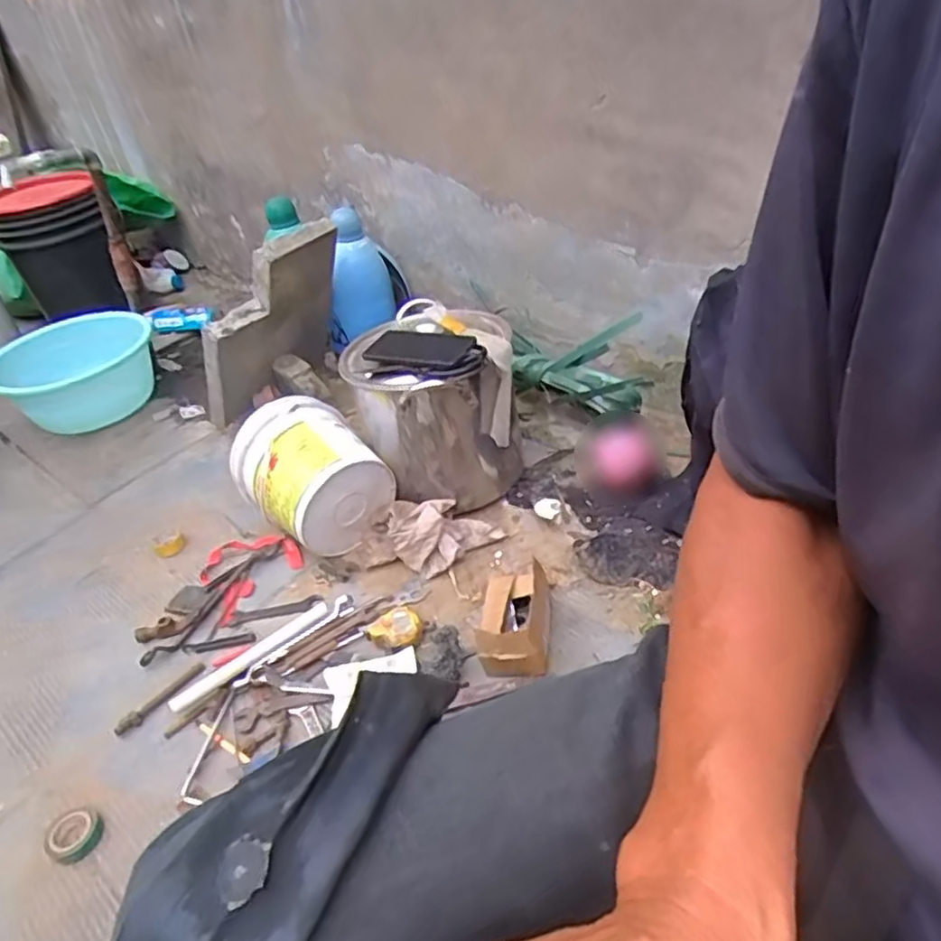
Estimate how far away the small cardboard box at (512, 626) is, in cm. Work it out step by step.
Opposite edges: (534, 559), (533, 677)
Actual size ≈ 15.8 cm
Size in pixels = sqrt((534 - 533)^2 + (677 - 559)^2) = 118 px
Focal length ≈ 670 px
Depth = focal length * actual size / size in pixels = 670 * 15.8 / 118 = 89.7 cm
